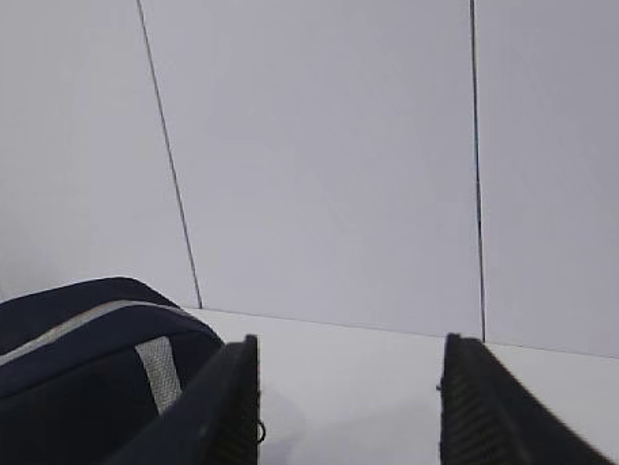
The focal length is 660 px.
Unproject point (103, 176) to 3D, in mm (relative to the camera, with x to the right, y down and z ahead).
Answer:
(-284, -77, 945)

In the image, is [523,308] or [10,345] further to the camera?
[523,308]

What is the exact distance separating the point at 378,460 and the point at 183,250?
0.447 m

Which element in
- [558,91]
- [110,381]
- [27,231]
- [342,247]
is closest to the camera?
[110,381]

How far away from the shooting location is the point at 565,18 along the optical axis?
58.6cm

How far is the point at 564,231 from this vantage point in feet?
2.154

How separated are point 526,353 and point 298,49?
0.413m

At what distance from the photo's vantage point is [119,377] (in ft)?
1.279

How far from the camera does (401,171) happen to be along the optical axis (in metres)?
0.720

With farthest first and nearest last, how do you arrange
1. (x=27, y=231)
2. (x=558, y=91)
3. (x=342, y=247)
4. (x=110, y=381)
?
(x=27, y=231) → (x=342, y=247) → (x=558, y=91) → (x=110, y=381)

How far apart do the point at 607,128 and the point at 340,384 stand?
1.218 ft

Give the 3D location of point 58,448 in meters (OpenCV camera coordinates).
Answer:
(-0.137, 0.118, 0.375)

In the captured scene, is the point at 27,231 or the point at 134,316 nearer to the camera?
the point at 134,316

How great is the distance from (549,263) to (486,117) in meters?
0.165

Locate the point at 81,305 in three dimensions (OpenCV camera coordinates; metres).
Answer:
(-0.150, 0.049, 0.453)

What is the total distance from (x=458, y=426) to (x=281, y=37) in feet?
2.224

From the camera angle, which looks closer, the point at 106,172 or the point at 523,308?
the point at 523,308

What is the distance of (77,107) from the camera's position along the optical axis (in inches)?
36.20

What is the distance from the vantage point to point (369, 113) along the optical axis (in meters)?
0.715

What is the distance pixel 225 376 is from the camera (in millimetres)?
101

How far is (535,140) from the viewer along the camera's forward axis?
63.8 cm

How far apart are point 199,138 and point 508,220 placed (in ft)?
1.285

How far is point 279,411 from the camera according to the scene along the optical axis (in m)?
0.681
